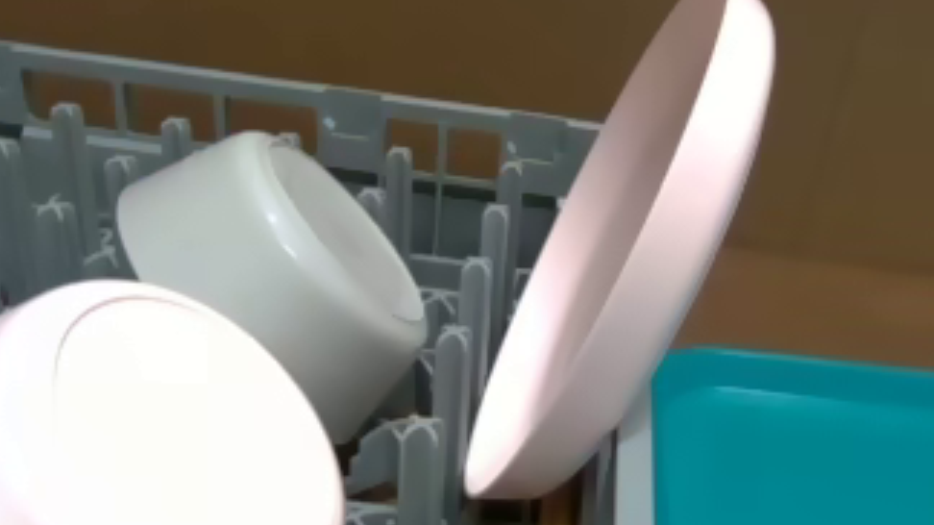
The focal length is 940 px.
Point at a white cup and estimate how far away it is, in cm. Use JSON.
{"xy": [246, 232], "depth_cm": 28.7}
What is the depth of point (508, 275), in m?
0.448
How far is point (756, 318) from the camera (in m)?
0.534
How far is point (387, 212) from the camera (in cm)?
46.8
